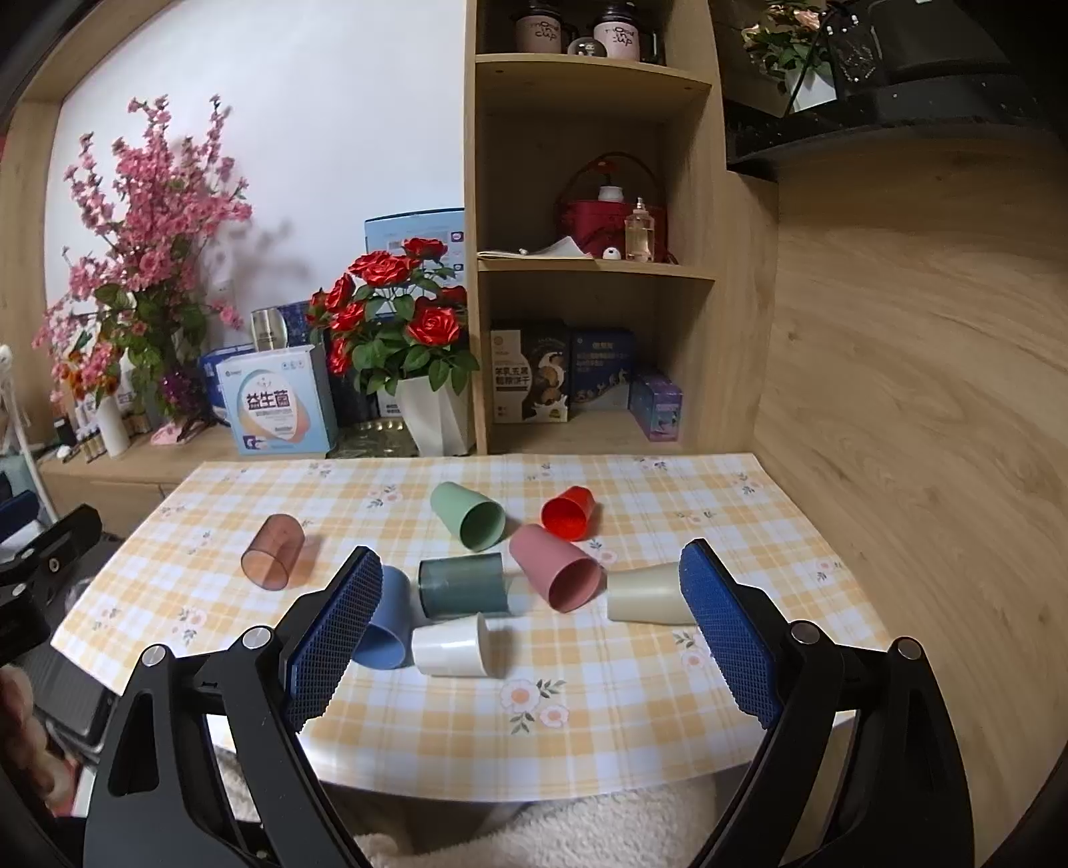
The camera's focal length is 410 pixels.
Prompt: Compared with the flower vase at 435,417, does the pink cup at 551,555 need the focus ring turned more toward infinity?
(A) no (B) yes
Response: A

Prompt: If the flower vase shifted slightly right in the frame, would the horizontal distance between the flower vase and the brown opaque cup at 272,553 shrink?
(A) no (B) yes
Response: A

Prompt: If a robot that mixes up left and right were told to grab the one on the left in this view, which of the flower vase or the brown opaque cup at 272,553 would it grab?
(A) the flower vase (B) the brown opaque cup
Response: A

Prompt: If the camera's view of one object were obstructed by the other after lining them up, which would be doing the obstructing, the pink cup at 551,555 or the flower vase?
(A) the flower vase (B) the pink cup
Response: B

Prompt: If you rotated this photo by 180 degrees, would the pink cup at 551,555 be the lower of the two, compared with the flower vase?
(A) no (B) yes
Response: A

